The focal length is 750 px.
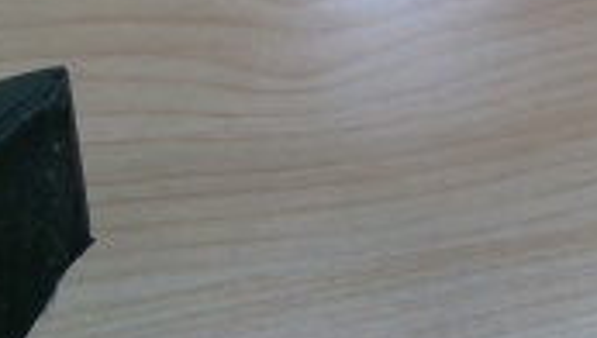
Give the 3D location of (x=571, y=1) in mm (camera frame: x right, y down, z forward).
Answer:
(79, -48, 205)

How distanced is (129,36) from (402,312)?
0.099 metres

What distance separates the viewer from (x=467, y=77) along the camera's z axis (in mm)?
186

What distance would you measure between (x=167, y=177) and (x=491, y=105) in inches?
3.10

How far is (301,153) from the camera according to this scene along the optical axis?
6.73 inches

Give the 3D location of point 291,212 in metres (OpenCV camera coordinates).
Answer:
(-0.001, 0.009, 0.162)

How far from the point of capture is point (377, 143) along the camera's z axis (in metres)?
0.173

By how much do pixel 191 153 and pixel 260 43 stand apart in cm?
3.8

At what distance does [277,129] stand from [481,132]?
48 millimetres

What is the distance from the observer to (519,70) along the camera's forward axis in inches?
7.40

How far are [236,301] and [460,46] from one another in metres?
0.091

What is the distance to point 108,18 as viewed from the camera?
0.196 m

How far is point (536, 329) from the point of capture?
0.146m

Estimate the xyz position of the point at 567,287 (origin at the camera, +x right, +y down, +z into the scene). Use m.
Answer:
(0.055, 0.024, 0.151)

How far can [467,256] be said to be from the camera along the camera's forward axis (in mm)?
155

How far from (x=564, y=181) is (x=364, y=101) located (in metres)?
0.050

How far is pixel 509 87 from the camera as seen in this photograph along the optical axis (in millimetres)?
185

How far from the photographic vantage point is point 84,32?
0.632 ft
